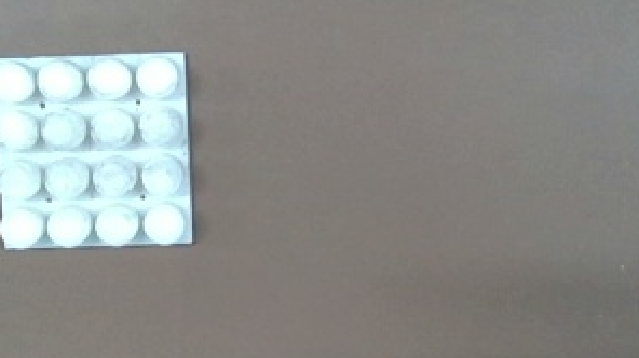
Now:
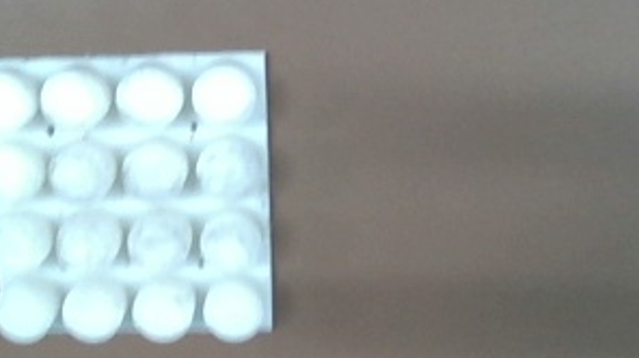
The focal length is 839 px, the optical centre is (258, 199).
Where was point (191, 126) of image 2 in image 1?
[136, 101]
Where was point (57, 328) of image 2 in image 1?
[43, 238]
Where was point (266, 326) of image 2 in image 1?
[187, 238]
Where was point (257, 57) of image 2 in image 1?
[180, 55]
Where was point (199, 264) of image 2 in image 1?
[141, 196]
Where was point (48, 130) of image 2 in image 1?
[41, 104]
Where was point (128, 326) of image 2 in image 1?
[92, 236]
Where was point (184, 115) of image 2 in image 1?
[132, 92]
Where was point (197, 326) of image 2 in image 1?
[140, 237]
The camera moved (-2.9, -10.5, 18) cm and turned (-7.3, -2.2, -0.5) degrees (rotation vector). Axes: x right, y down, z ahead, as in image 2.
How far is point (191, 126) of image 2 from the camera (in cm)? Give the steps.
In image 1: (136, 101)
Lens distortion: small
With the camera's turn undone = (136, 101) rotated by (7.3, 2.2, 0.5) degrees = (168, -10)
Shift in y = -10 - 126 = -136 px
Pixels from centre = -10 - 199 = -209 px
Depth = (focal length · move down - pixels from centre · move ahead) / shift = (839 · (-10.5) - (-209) · 18) / (-136) = (-8809.5 - (-3762)) / (-136) = -5047.5 / (-136) = 37.1 cm
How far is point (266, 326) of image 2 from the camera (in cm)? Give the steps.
In image 1: (187, 238)
Lens distortion: small
With the camera's turn undone = (187, 238) rotated by (7.3, 2.2, 0.5) degrees = (219, 130)
Shift in y = 130 - 326 = -196 px
Pixels from centre = 130 - 199 = -69 px
Depth = (focal length · move down - pixels from centre · move ahead) / shift = (839 · (-10.5) - (-69) · 18) / (-196) = (-8809.5 - (-1242)) / (-196) = -7567.5 / (-196) = 38.6 cm
